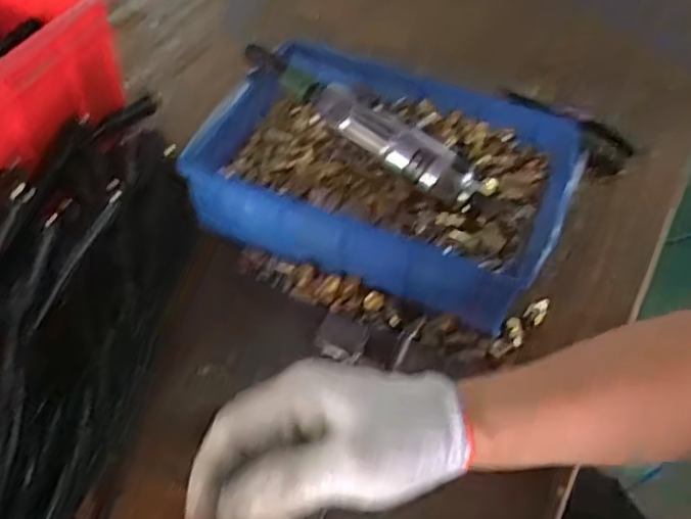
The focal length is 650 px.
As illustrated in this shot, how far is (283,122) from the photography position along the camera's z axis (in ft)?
1.917

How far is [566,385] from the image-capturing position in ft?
1.298

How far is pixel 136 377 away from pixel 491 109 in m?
0.372

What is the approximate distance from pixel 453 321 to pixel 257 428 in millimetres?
228

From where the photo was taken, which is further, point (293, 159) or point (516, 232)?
point (293, 159)

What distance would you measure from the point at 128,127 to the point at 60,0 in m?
0.120

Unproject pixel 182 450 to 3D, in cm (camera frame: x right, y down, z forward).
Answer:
(-11.1, 12.9, 44.4)

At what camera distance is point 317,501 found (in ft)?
1.062

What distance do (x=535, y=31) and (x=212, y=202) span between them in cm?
41.6

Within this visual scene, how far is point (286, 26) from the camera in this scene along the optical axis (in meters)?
0.926

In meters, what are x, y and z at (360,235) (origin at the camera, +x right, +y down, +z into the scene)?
(0.011, -0.018, 0.481)

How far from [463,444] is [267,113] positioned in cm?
35.0

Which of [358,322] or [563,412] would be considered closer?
[563,412]

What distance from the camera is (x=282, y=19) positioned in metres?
0.912

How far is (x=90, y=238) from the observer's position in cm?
48.5

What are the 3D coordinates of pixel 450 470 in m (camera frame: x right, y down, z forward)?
(0.057, 0.115, 0.355)

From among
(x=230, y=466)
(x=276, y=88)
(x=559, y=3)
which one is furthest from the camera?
(x=559, y=3)

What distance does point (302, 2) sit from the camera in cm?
83.6

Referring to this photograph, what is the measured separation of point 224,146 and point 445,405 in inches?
11.97

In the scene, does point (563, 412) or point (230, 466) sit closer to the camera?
point (230, 466)

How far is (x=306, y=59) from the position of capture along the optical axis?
2.051 ft

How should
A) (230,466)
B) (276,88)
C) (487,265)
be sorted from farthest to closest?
(276,88)
(487,265)
(230,466)

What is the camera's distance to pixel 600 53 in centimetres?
93.8
